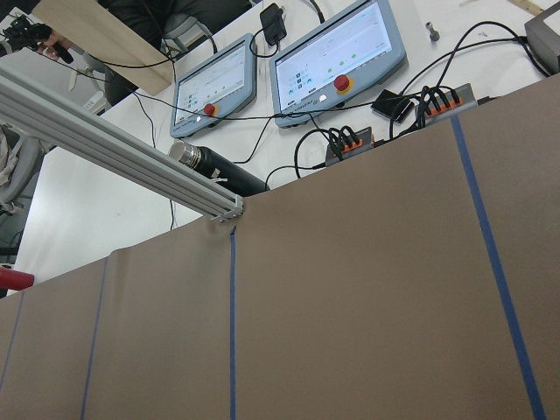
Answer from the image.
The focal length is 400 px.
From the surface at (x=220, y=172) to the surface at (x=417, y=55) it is 0.423m.
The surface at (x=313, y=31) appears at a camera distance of 0.901m.
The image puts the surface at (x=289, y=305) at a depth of 0.601m.
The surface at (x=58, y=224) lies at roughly 1.410m from the camera.
